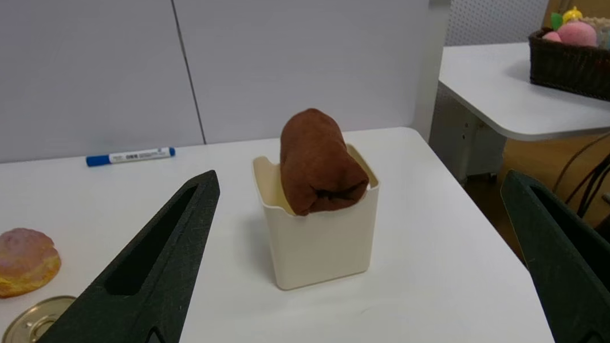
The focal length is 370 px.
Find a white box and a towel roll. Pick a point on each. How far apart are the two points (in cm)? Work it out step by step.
White box: at (325, 242), depth ≈ 37.9 cm
Towel roll: at (318, 162), depth ≈ 33.0 cm
Offset across the image ≈ 7.7 cm
Depth offset = 37.9 − 33.0 = 4.9 cm
Total distance = √(offset across the image² + depth offset²) = √(7.7² + 4.9²) = 9.1 cm
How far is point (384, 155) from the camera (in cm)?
65.4
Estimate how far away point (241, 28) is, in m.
0.581
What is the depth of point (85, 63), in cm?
57.6
